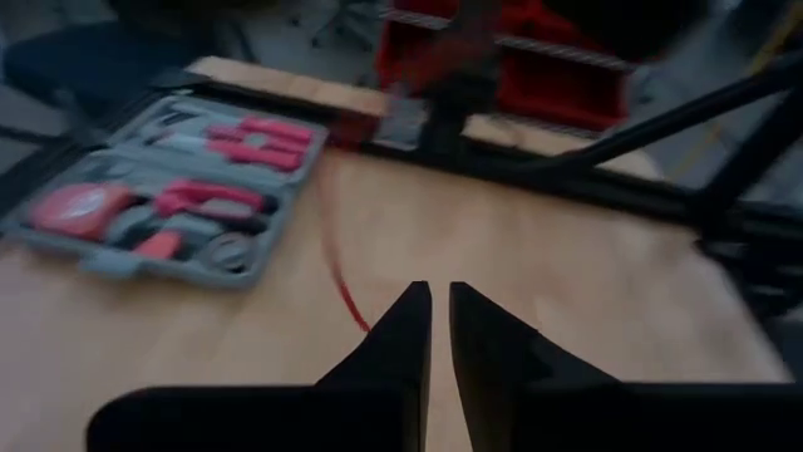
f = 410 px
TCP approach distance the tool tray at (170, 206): 0.258 m.
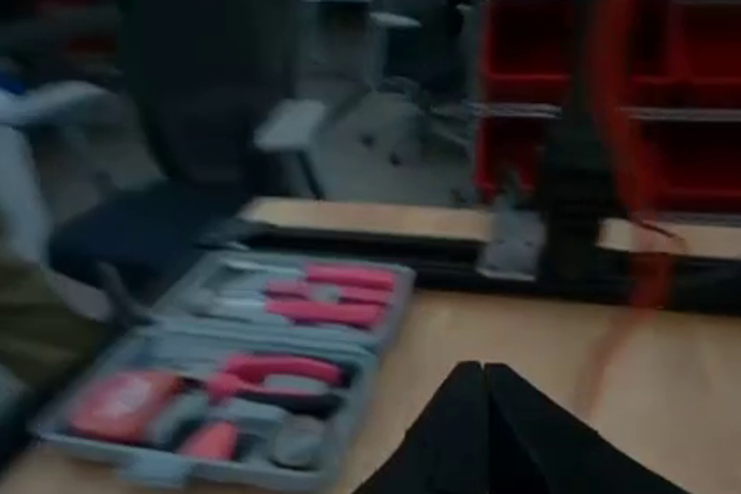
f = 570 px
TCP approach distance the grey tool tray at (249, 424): 0.231 m.
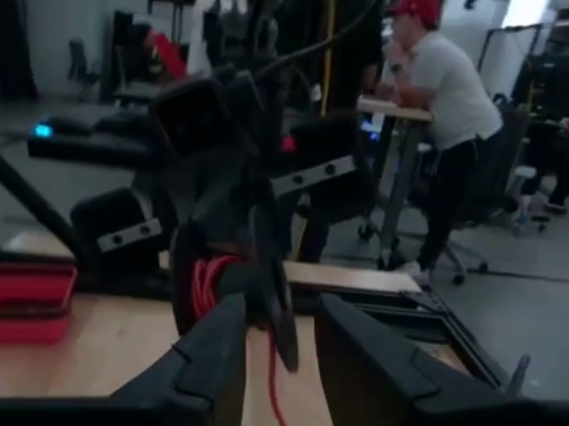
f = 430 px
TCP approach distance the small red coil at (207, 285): 0.079 m.
